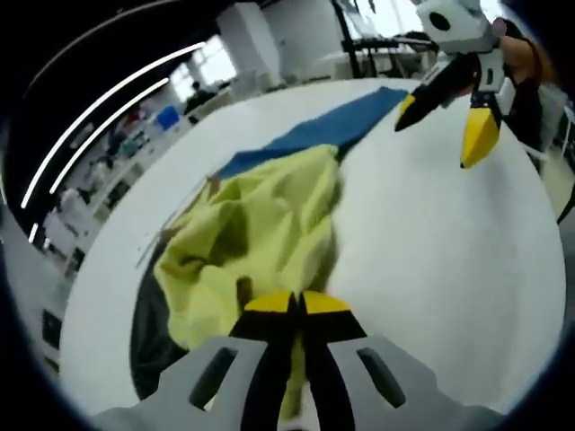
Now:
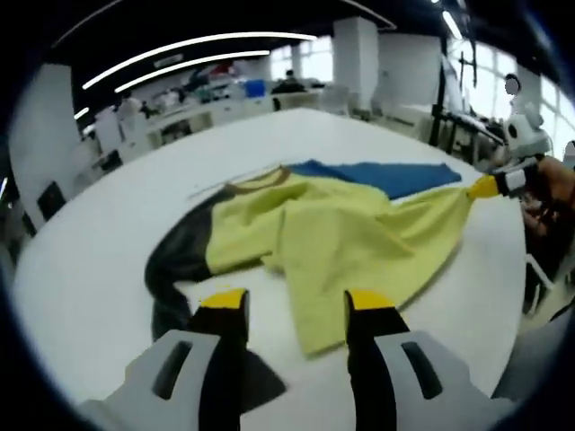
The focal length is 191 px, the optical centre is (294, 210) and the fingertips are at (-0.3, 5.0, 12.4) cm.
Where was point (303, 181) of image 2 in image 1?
[232, 182]
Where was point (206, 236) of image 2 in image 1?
[163, 307]
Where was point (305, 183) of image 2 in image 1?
[235, 182]
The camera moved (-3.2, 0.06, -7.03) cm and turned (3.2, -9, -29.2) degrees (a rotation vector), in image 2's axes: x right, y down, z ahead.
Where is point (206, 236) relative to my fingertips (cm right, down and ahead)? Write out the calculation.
In image 1: (163, 307)
Lens distortion: too large to triangulate
Depth by eye ≈ 24.5 cm
Right of the camera ≈ -12.4 cm
Down from the camera ≈ 3.7 cm
Offset = (right, down, depth) - fingertips = (-12.4, 3.7, 24.5) - (-0.3, 5.0, 12.4) = (-12.1, -1.3, 12.1) cm
Between the fingers? no
